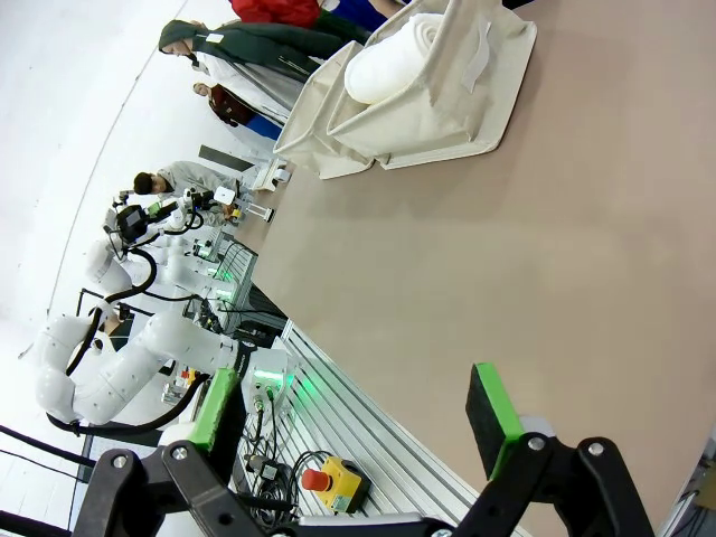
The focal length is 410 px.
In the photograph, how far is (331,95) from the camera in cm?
64.6

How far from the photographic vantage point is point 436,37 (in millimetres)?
372

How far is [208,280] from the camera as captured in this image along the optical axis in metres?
2.114

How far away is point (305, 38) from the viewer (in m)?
1.648

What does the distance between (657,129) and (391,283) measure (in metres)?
0.367

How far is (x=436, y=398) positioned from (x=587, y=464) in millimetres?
307

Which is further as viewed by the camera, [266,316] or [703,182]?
[266,316]

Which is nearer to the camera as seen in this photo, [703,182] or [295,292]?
[703,182]

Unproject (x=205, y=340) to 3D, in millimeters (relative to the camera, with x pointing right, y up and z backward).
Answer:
(-384, -157, -954)

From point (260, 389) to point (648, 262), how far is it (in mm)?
948

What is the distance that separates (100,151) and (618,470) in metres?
4.906

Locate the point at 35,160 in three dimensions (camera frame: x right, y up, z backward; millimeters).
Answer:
(-3641, 1314, -3371)

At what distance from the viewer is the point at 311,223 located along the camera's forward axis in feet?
3.001

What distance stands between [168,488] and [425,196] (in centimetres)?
49.4

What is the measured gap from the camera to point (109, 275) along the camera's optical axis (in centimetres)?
98.1

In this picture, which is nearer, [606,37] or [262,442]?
[606,37]

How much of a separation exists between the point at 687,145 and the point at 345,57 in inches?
24.36

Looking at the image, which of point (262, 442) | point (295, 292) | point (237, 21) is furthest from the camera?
point (237, 21)

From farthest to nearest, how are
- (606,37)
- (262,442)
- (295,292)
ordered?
(262,442), (295,292), (606,37)

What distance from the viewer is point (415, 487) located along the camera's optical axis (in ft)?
1.794

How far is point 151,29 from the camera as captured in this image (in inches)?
146.44

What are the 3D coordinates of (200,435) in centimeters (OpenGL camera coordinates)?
(-4.4, -4.4, -10.0)

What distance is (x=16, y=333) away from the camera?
3.469 meters
